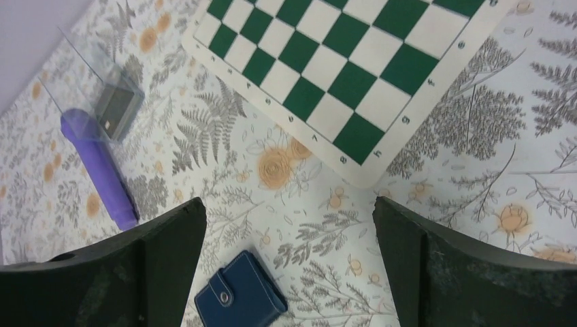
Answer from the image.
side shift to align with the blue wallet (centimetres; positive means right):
-5
